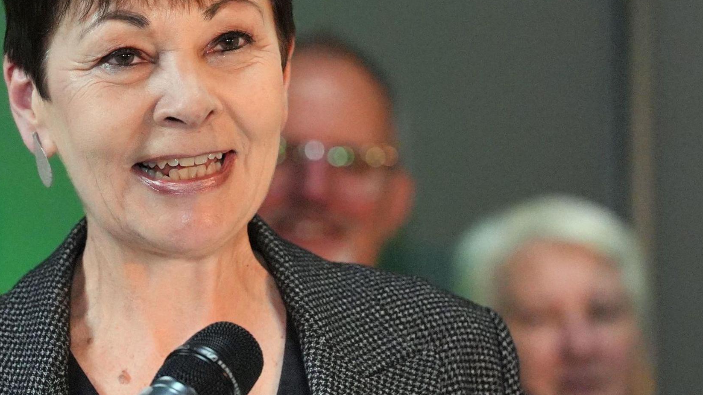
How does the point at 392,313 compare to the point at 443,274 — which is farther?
the point at 443,274

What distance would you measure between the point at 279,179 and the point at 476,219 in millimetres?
1108

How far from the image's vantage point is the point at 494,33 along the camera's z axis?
9.51m

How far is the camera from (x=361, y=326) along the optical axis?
3820 millimetres

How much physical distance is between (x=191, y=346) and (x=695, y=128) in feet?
21.8

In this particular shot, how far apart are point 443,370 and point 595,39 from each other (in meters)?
5.98

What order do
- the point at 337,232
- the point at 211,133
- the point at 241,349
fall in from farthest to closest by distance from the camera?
the point at 337,232, the point at 211,133, the point at 241,349

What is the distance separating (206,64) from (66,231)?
4343 millimetres

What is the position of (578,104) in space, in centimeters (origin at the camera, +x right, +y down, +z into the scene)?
(61, -25, 964)

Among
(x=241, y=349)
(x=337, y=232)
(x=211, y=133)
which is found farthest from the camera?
(x=337, y=232)

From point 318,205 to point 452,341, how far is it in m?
4.65

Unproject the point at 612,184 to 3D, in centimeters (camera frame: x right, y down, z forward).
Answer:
(70, -3, 966)

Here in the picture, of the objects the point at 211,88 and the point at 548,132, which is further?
the point at 548,132

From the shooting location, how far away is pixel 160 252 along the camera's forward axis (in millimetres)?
3674

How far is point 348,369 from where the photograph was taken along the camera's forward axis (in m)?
3.72

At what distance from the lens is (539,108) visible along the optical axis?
9572mm

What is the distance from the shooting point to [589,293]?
882 centimetres

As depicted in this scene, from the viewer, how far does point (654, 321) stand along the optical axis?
968 cm

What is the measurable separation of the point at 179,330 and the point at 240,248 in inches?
5.5

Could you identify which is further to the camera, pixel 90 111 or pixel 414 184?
pixel 414 184

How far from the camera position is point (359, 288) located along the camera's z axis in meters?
3.94

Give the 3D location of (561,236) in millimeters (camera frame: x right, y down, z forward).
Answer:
(528, 99, 8993)

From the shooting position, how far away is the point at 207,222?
361 cm
